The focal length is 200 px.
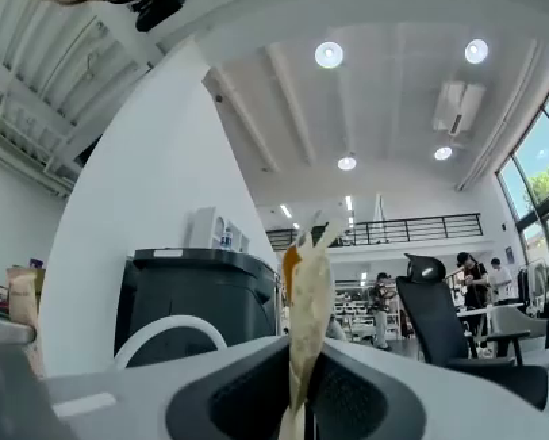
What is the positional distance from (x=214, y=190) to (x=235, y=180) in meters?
0.65

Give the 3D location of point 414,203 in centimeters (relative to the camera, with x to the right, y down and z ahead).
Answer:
(423.3, -57.4, 536.0)

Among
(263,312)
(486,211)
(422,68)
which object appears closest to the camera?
(263,312)

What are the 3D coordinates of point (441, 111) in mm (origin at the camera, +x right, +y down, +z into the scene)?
(3767, -2660, 3571)

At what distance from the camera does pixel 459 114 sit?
10.012 feet

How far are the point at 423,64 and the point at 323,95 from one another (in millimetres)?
2494

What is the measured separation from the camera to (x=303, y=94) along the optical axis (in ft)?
16.03

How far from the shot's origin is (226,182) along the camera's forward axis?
9.770 ft

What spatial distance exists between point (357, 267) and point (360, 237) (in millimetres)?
919

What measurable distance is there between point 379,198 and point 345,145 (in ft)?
6.44

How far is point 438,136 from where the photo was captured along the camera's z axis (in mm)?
4397

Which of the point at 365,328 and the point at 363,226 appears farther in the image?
the point at 363,226

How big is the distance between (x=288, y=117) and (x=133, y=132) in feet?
18.19

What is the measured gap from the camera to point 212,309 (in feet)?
1.99

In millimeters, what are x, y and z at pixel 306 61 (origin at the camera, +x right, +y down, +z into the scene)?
(620, -3702, 4139)

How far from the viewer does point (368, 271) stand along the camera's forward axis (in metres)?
5.39

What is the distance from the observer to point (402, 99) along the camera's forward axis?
4060 millimetres

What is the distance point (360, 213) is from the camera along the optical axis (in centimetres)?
603.7

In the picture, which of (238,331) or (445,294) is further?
(445,294)

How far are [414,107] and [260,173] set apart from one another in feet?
17.21

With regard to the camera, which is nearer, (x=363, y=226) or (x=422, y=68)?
(x=422, y=68)

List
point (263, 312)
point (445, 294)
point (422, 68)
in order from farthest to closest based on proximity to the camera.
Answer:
point (422, 68) > point (445, 294) > point (263, 312)

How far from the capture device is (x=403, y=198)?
5548mm
